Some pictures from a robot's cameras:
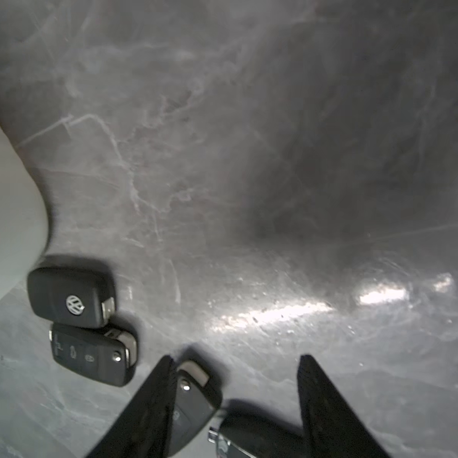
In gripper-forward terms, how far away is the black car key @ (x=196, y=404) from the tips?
Approximately 2.7cm
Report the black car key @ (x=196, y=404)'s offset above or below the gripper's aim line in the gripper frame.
Down by 6.7cm
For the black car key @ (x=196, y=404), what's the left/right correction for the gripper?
Left by 1.8cm
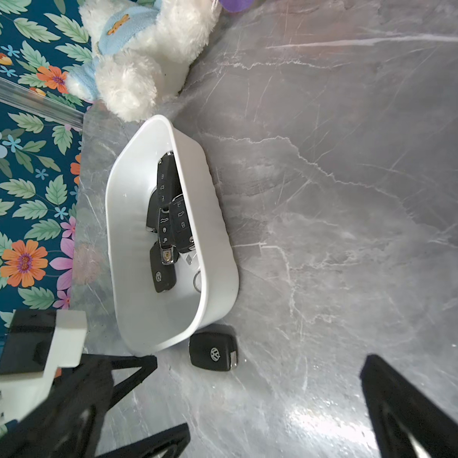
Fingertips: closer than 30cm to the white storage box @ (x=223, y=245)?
Yep
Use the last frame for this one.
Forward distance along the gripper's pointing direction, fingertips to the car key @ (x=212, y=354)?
Approximately 12.0cm
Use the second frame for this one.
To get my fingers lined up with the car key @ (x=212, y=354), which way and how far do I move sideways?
Left by 1.5cm
